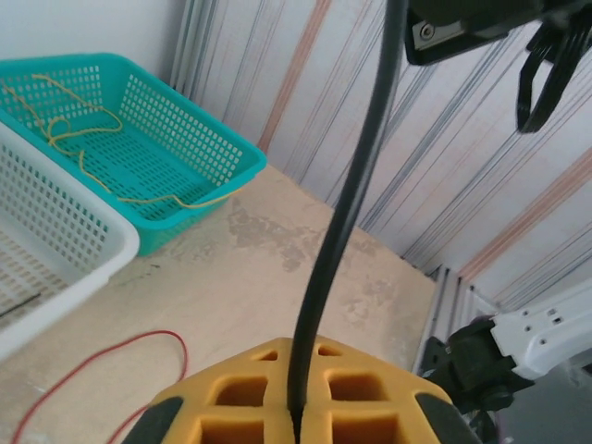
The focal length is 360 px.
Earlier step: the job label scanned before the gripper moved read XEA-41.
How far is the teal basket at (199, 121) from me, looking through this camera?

603 mm

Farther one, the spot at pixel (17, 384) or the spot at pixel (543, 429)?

the spot at pixel (543, 429)

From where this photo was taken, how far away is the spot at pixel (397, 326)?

581 mm

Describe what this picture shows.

A yellow-orange gripper with a black cable in front of it is over a worn beige surface holding a teal basket with a yellow cord, a white basket and a thin red cord, with a striped curtain or wall covering behind and part of a white and black robot arm at the right.

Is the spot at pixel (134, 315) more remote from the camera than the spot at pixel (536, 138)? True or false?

false

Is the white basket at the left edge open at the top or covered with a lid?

Open at the top

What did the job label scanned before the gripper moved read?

The job label read XEA-41.

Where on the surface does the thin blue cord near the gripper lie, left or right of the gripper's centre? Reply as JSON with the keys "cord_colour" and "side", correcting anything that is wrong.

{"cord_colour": "red, not blue", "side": "left"}

